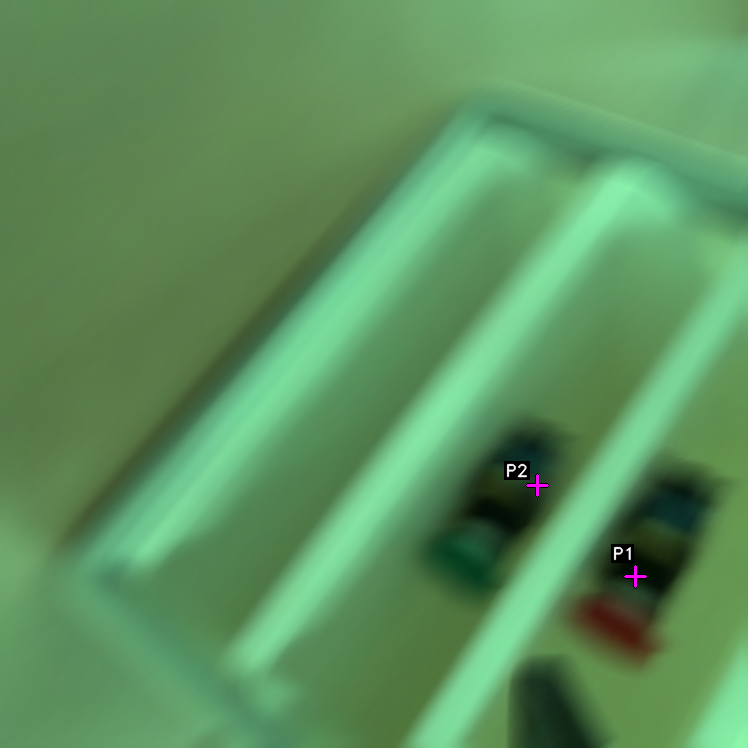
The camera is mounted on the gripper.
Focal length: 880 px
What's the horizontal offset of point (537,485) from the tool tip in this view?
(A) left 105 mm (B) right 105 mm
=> B
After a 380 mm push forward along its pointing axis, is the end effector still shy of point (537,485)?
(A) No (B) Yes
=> A
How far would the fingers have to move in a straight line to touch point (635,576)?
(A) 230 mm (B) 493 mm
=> A
